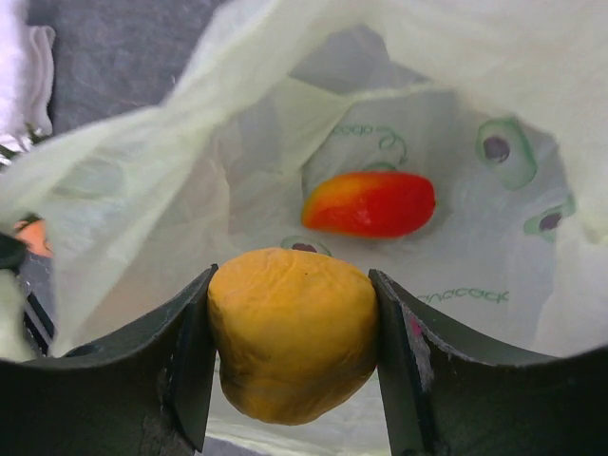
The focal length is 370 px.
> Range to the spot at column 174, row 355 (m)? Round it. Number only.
0.09
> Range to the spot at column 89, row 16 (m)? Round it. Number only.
0.50
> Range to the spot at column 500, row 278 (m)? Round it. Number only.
0.31
